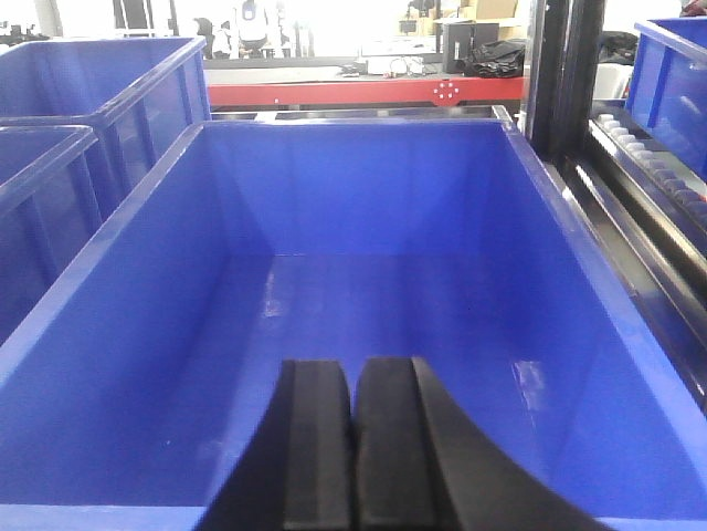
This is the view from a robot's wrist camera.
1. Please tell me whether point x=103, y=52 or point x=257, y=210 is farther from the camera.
point x=103, y=52
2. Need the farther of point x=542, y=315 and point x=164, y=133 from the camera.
point x=164, y=133
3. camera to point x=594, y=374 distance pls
13.1 inches
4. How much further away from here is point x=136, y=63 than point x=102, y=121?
14.1 inches
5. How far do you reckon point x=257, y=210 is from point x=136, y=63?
21.1 inches
